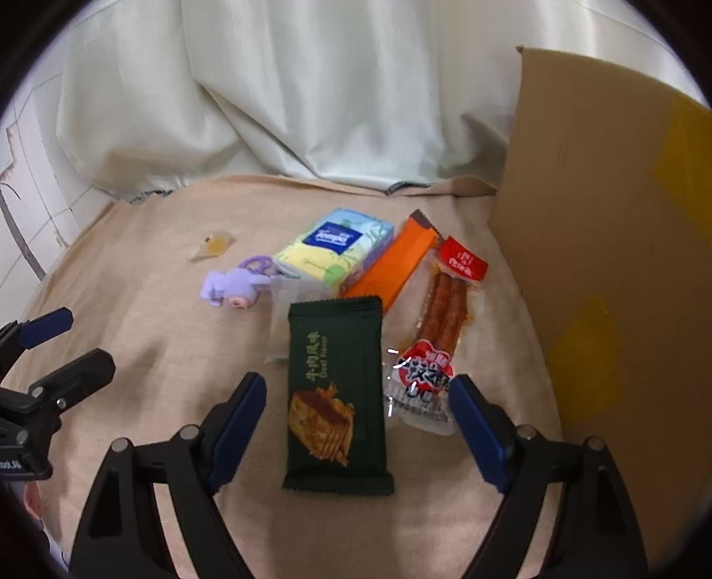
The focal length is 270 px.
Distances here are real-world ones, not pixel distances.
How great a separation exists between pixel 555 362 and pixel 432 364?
0.076 m

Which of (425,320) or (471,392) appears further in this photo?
(425,320)

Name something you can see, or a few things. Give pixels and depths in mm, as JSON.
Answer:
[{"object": "dark green snack packet", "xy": [337, 394], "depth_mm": 116}]

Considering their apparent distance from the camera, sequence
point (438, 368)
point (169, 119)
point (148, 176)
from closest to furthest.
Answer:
1. point (438, 368)
2. point (169, 119)
3. point (148, 176)

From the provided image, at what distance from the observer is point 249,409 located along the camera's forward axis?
0.084 m

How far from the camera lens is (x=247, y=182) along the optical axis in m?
0.290

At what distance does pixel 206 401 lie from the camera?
13.0 centimetres

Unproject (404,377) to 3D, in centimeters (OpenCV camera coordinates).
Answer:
(2.4, 3.8, 13.4)

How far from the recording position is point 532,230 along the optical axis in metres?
0.149

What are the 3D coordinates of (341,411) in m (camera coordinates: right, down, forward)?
(-0.007, 0.048, 0.113)

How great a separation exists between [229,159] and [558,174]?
36.3 cm

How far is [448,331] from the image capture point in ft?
0.486

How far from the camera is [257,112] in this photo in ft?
0.727

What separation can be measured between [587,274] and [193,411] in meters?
0.221

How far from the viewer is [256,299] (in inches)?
6.74

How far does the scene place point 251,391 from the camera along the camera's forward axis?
3.46 inches

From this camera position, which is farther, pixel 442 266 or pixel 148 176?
pixel 148 176

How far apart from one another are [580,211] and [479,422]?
0.371 feet
